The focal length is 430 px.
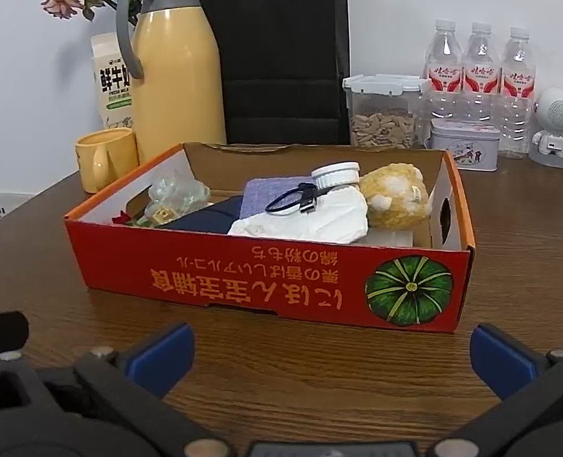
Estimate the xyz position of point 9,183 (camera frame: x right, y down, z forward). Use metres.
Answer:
(-0.844, -0.135, 1.108)

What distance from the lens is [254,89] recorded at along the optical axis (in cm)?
66.1

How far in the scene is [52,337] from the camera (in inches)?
12.06

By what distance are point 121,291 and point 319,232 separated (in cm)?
18.4

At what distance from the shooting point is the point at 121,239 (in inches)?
12.62

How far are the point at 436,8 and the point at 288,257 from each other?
0.565 m

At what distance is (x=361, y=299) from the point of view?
285 millimetres

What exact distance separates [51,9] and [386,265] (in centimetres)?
65.8

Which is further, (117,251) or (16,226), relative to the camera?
(16,226)

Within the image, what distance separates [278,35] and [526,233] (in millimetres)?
457

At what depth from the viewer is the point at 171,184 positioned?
0.432 m

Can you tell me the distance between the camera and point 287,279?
0.962ft

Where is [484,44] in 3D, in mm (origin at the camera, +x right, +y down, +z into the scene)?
(326, -305, 593)

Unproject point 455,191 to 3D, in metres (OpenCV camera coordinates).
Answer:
(0.148, -0.032, 0.340)

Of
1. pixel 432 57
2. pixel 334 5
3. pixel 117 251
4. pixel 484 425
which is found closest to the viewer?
pixel 484 425

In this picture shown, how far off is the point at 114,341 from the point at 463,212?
0.925 ft

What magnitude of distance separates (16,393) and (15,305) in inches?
13.35

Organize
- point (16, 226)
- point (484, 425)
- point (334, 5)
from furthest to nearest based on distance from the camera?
point (334, 5)
point (16, 226)
point (484, 425)

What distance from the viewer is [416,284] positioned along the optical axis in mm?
267

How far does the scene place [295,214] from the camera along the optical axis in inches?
13.05

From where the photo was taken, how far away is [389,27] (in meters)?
0.650
